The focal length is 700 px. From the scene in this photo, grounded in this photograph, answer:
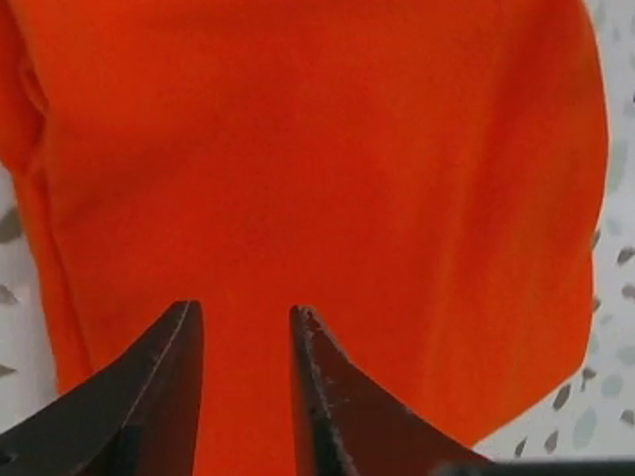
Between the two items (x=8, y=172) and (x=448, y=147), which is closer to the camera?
(x=8, y=172)

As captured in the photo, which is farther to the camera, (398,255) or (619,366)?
(619,366)

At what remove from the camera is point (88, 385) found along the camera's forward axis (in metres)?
0.10

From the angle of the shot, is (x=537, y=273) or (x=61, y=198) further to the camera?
(x=537, y=273)

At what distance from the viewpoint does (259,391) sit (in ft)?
0.75

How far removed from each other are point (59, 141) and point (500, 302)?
0.17m

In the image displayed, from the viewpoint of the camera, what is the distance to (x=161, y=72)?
0.19m

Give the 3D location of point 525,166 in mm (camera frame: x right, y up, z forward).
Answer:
(77, 27, 263)

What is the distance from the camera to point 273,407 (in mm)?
231

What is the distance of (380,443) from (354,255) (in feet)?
0.52

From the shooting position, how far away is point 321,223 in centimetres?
22.7

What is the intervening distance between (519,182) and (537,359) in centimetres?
7.8

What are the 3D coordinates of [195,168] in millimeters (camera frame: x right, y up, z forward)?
(-36, 21, 203)

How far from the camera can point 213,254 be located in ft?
0.70

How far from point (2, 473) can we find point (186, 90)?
0.15m

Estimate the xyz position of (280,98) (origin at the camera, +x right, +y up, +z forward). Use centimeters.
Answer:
(-1.1, 4.3, 21.1)

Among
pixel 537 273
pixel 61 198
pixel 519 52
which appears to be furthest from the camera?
pixel 537 273

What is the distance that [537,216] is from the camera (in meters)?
0.27

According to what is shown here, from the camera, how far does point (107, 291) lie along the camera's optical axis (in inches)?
7.83

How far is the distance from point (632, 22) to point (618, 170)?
0.07 metres

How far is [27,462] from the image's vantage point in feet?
0.23

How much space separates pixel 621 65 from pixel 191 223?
0.22 metres

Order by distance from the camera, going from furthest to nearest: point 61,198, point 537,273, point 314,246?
point 537,273
point 314,246
point 61,198
